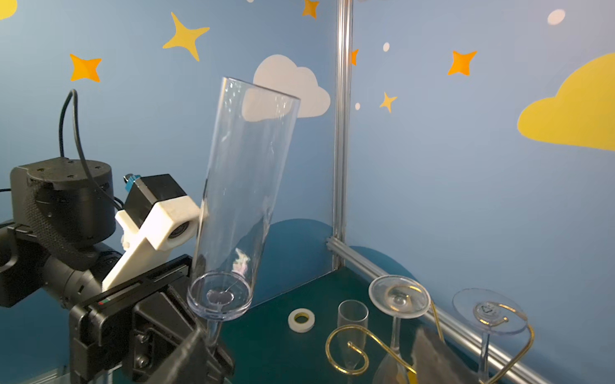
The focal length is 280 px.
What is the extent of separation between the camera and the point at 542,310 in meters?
0.544

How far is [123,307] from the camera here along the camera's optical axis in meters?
0.200

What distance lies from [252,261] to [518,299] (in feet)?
2.061

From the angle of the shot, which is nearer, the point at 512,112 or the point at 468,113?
the point at 512,112

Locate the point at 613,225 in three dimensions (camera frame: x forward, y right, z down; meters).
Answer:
(0.438, 0.474, 0.049)

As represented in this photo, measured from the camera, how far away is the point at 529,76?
19.16 inches

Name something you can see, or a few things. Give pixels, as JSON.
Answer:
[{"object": "glass", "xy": [244, 197]}]

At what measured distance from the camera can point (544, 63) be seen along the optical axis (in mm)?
466

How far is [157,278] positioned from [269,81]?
0.634 metres

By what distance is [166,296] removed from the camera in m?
0.224

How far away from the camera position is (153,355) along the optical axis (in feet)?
0.656

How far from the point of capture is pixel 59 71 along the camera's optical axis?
52.5 centimetres

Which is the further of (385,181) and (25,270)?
(385,181)

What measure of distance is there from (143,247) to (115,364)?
0.078m

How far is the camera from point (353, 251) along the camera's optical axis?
93.9cm

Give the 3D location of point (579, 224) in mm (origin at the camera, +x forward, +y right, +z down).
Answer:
(472, 454, 50)

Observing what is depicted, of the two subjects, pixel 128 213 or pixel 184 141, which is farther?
pixel 184 141

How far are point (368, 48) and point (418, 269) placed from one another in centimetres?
59.4
